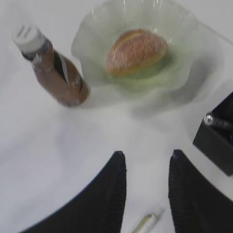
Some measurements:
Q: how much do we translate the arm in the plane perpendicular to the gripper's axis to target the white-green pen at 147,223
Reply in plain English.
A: To aim the arm at the white-green pen at 147,223, jog it 0.4 centimetres right and 20.2 centimetres down.
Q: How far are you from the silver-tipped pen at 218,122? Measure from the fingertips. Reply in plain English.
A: From the fingertips, the distance to the silver-tipped pen at 218,122 comes to 17.7 centimetres.
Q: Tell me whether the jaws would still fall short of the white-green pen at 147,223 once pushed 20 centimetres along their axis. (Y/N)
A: N
